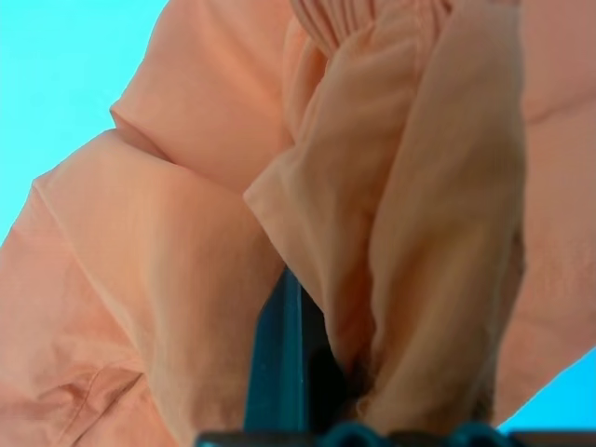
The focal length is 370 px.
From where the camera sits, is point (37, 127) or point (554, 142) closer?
point (554, 142)

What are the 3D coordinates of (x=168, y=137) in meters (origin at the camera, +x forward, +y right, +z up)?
(0.115, -0.040, 0.027)

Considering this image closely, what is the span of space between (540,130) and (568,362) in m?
0.09

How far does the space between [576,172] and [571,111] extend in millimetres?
23

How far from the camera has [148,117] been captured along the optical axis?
0.12 metres

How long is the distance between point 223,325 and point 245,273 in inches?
0.50

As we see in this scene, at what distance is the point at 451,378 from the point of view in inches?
2.66

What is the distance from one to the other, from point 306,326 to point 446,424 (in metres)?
0.03

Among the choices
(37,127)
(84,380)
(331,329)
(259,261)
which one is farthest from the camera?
(37,127)

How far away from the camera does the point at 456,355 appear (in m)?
0.07

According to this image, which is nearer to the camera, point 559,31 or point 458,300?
point 458,300

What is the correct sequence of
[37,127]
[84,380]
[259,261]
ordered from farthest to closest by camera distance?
[37,127], [84,380], [259,261]

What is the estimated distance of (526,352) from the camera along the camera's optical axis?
0.14 m

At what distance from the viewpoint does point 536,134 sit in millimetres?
136

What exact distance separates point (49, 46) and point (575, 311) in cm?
30.4

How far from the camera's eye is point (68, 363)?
0.12m

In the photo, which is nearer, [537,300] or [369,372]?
[369,372]

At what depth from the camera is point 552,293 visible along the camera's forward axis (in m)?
0.14

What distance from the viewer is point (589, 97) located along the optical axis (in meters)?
0.13

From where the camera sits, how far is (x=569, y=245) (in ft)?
0.45

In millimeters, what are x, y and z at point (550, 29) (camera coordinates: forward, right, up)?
(130, 91, 70)

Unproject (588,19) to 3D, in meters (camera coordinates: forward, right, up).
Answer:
(0.130, 0.104, 0.073)
